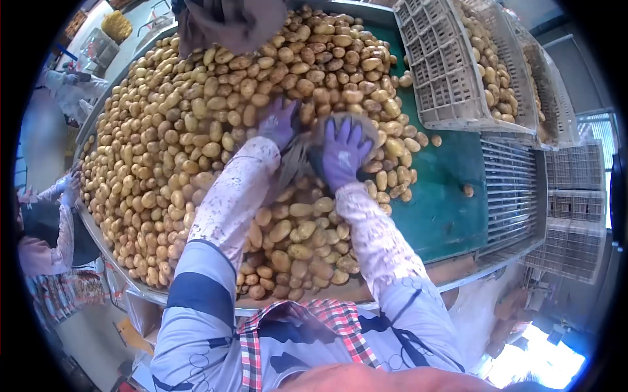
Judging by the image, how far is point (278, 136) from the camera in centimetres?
37.7

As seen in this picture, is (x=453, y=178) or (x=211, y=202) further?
(x=453, y=178)

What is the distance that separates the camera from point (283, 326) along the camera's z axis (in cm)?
25.7

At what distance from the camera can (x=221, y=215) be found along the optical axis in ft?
0.825

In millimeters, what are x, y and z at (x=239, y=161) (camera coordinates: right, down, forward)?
(-140, -67, 325)

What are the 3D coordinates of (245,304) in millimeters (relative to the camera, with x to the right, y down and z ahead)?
(-196, 273, 446)

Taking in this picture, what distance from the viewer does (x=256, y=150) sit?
34.0cm

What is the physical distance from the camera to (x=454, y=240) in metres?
0.559

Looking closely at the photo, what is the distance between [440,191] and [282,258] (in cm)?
51.3

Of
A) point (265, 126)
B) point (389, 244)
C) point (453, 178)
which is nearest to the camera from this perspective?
point (389, 244)

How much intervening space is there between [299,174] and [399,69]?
0.528 m

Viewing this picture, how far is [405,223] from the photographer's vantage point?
1.804 feet

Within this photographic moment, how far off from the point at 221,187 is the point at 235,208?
4.1cm

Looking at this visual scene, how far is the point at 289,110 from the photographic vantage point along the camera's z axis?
1.339 ft

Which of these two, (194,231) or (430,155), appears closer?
(194,231)

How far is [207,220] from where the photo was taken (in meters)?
0.242

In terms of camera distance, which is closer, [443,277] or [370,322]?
[370,322]

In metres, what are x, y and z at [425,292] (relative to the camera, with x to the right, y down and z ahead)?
(0.152, 0.134, 0.240)

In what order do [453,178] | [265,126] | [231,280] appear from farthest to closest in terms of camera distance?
1. [453,178]
2. [265,126]
3. [231,280]

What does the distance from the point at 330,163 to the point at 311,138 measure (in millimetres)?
78

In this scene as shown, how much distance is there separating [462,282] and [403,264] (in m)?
0.397

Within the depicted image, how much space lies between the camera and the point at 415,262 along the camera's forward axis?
0.304 metres

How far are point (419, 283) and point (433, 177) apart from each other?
42.0 cm
